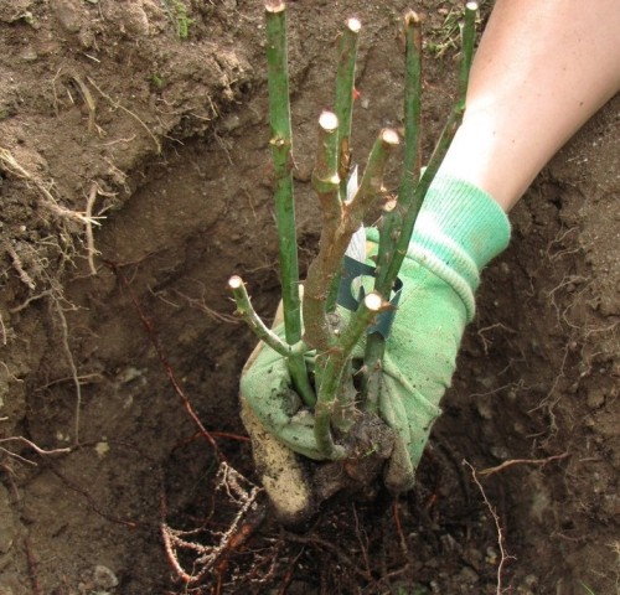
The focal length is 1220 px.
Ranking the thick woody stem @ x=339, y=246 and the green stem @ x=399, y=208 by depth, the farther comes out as the green stem.
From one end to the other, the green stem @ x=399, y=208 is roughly 202 mm.
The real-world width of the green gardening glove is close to 94 mm.
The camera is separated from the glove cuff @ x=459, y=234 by 754 mm.
